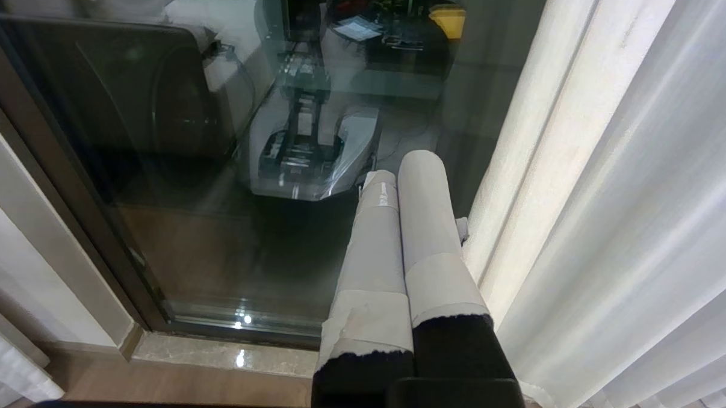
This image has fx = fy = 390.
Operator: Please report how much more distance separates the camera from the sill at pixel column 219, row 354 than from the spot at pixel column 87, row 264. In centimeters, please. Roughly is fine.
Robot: 17
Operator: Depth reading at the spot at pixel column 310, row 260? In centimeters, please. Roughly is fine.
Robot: 90
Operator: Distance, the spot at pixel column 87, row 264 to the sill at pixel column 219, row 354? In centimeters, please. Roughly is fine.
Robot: 44
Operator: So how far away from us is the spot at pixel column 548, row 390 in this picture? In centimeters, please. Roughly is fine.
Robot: 101
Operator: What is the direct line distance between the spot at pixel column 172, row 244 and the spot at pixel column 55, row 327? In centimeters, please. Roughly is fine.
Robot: 51
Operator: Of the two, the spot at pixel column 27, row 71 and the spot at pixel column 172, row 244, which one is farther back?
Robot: spot at pixel column 172, row 244
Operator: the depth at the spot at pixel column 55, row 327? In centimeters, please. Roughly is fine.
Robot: 107
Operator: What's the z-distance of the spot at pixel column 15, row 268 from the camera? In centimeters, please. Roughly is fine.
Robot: 86
